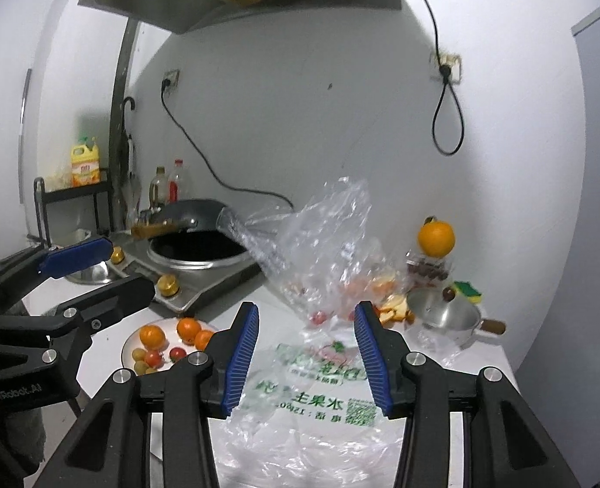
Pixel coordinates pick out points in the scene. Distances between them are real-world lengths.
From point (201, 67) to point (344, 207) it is 0.813 m.
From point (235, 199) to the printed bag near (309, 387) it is 0.684 m.
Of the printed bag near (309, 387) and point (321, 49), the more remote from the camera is point (321, 49).
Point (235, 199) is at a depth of 0.886 m.
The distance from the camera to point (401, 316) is 0.532 m.
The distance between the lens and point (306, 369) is 0.393 m.
